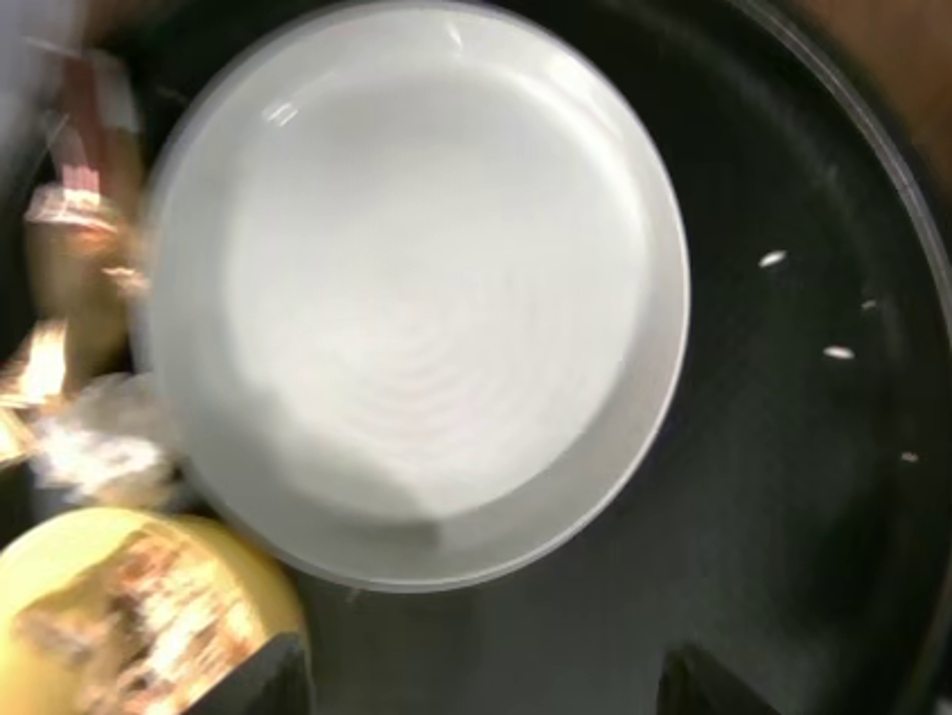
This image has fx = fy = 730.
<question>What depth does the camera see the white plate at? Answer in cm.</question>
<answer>25.8 centimetres</answer>
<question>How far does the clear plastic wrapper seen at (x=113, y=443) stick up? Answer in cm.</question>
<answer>3.5 centimetres</answer>
